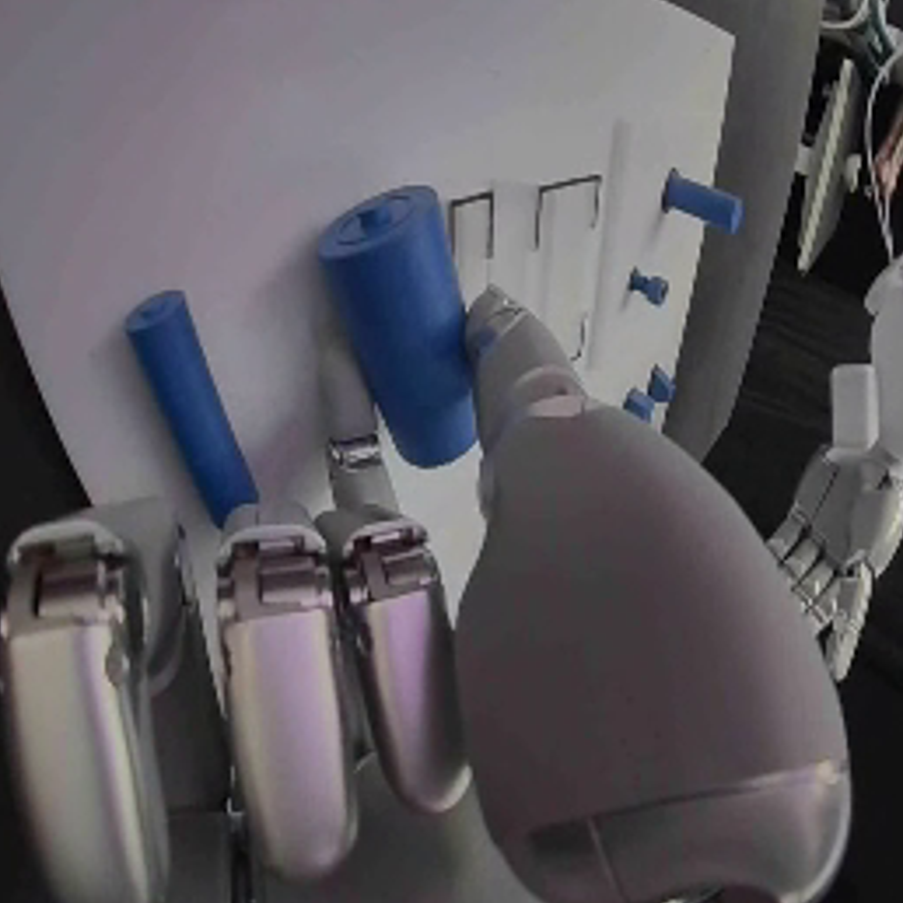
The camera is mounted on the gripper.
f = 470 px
Suppose you stand behind the camera facing the same way. Which shoulder, left or right, is the thinner blue peg farther from?
1. right
2. left
=> 1.
Which way would a fan aimed from the thinner blue peg at the thick blue cylinder seen at 400,316 push the air, right or left as seen by the camera?
1. right
2. left
=> 1.
